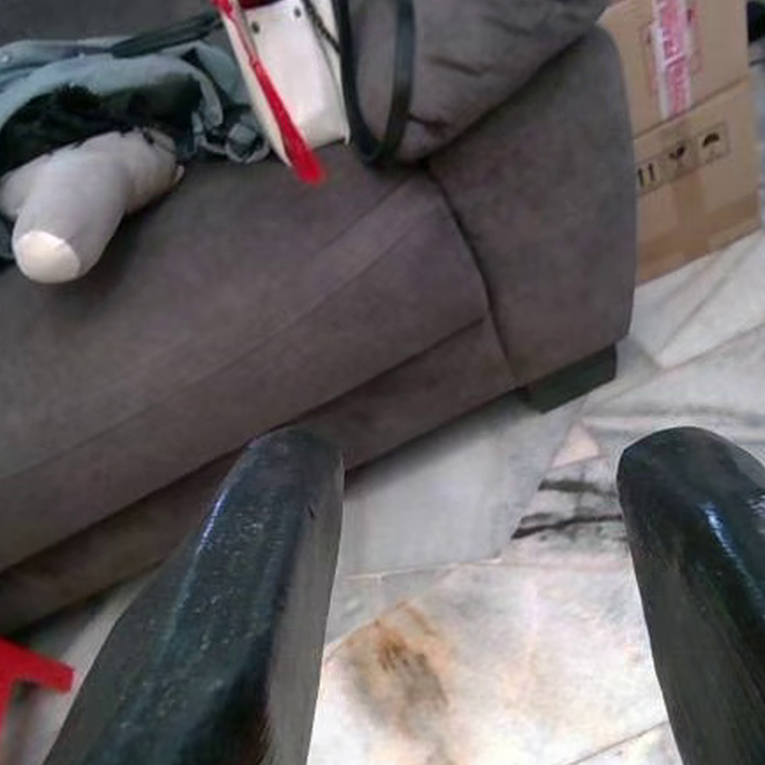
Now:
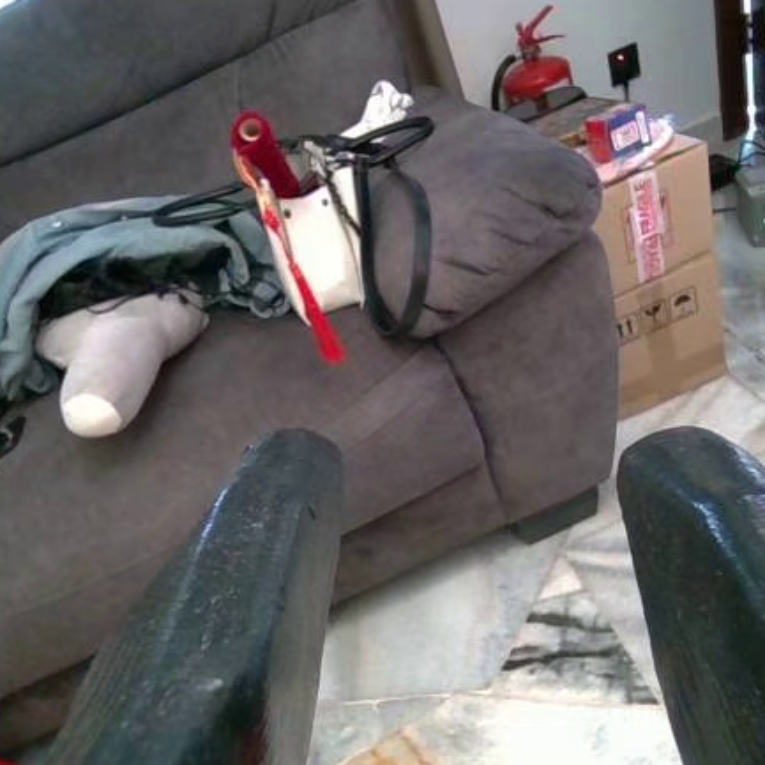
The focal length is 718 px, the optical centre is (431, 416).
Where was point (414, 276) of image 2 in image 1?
[396, 83]
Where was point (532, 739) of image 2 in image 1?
[544, 605]
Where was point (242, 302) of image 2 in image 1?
[218, 149]
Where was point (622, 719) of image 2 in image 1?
hidden
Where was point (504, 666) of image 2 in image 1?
[514, 535]
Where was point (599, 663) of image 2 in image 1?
[616, 527]
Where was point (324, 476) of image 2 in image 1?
on the gripper
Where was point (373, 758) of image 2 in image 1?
[377, 630]
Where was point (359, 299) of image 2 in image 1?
[344, 132]
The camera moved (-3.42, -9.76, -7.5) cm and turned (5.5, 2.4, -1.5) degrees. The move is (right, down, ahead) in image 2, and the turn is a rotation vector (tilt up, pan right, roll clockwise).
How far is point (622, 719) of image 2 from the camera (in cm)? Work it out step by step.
Same point in image 1: hidden, so can't triangulate
Estimated depth ≈ 83.5 cm
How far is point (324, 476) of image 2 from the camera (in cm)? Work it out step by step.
Same point in image 1: it moves with the camera, so can't triangulate
Estimated depth ≈ 9.4 cm
